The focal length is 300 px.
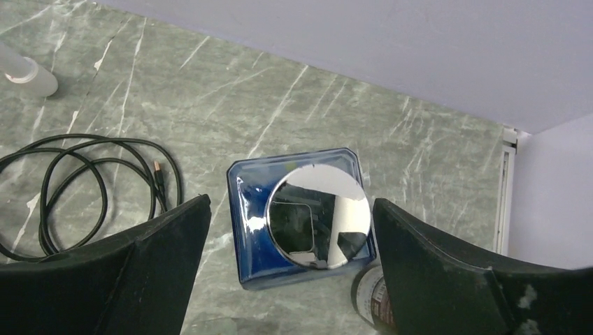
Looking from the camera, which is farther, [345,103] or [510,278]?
[345,103]

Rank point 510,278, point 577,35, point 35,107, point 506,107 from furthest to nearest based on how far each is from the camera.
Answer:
1. point 506,107
2. point 35,107
3. point 577,35
4. point 510,278

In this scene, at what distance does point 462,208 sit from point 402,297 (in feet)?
1.26

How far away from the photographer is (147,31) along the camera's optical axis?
1.406ft

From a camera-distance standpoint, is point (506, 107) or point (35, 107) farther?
point (506, 107)

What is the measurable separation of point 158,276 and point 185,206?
3.5 cm

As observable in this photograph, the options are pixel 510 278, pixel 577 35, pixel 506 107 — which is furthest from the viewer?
pixel 506 107

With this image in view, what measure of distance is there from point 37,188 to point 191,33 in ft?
0.93

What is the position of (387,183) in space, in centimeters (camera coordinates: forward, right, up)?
(42.9, 12.1, -2.5)

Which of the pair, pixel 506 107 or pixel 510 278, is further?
pixel 506 107

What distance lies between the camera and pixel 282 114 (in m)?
0.43

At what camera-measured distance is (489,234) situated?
0.43 metres

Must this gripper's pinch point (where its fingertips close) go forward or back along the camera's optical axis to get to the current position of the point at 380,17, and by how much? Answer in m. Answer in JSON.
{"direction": "forward", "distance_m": 0.189}

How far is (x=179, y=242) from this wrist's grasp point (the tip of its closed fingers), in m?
0.06

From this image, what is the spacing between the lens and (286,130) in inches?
16.73

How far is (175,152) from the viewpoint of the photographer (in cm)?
39.8

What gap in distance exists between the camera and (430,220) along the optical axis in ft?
1.40

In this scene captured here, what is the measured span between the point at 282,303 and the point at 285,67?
0.32 metres

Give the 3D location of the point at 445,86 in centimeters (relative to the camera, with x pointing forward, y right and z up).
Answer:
(42.5, 20.1, 11.3)

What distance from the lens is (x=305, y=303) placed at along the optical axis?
1.248 ft

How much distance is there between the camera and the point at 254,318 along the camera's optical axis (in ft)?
1.21

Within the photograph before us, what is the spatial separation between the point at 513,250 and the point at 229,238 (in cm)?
42.6

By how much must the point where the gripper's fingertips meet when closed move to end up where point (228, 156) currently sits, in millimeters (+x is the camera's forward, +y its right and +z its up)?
(257, -93, 31)

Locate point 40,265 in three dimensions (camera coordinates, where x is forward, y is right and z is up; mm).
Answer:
(60, -53, -20)

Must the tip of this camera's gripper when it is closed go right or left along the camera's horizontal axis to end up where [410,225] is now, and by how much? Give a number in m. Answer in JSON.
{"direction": "right", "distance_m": 0.044}

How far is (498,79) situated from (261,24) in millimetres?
313

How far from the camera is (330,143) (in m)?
0.43
